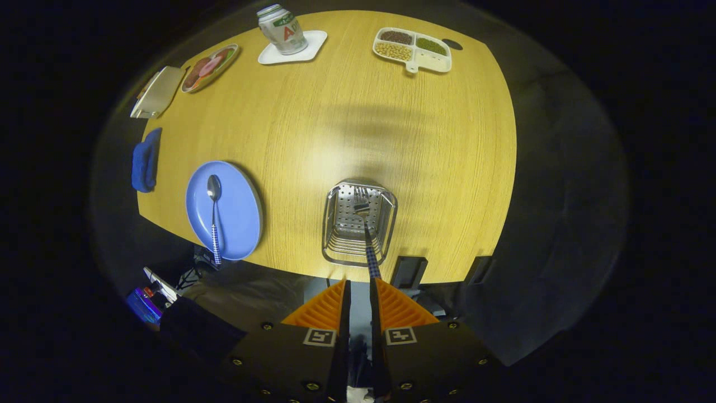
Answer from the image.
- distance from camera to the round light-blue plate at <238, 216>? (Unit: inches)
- 11.5 in, roughly.
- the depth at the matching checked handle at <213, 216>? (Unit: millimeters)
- It's about 286 mm away.
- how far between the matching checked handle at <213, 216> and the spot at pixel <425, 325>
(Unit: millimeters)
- I'd say 404 mm.
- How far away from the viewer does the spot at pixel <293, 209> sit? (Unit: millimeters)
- 297 mm.
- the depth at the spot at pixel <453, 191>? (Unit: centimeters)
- About 29.3 cm.
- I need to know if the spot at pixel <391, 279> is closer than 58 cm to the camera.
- yes
